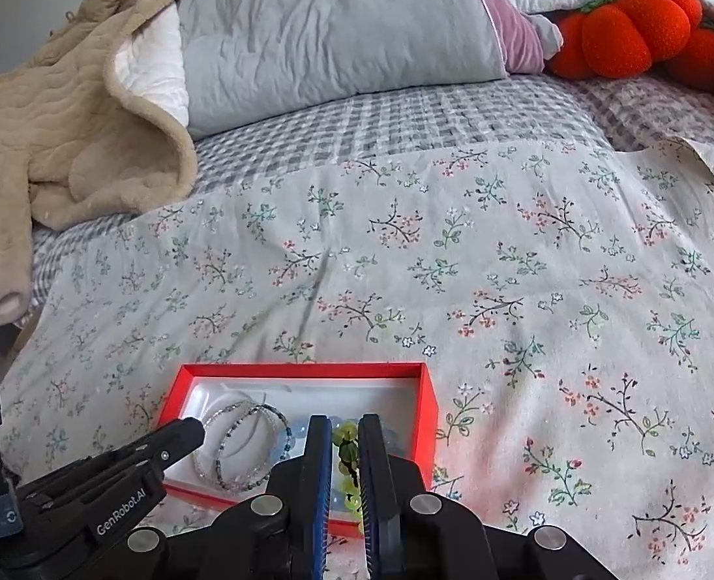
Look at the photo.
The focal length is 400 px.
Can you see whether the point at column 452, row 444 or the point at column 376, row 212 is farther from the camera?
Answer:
The point at column 376, row 212.
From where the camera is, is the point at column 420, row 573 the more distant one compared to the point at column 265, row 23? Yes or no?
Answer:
No.
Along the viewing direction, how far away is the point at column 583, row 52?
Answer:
513mm.
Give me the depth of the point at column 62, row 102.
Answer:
709mm.
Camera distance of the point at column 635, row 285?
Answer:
272mm.
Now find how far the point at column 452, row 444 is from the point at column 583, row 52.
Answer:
658mm.
